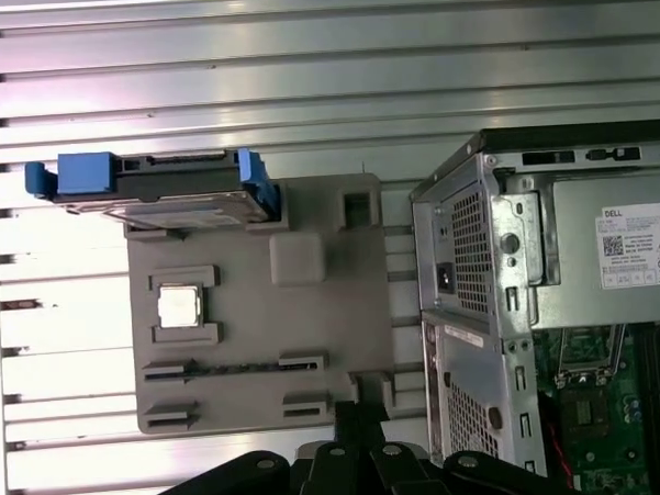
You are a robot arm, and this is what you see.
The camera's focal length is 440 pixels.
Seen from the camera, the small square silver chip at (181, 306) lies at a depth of 35 cm.
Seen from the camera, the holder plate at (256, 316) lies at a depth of 37 cm.
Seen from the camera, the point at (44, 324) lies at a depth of 37 cm.
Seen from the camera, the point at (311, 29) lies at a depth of 39 cm.
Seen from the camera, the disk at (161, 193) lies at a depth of 22 cm.
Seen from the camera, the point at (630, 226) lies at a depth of 22 cm.
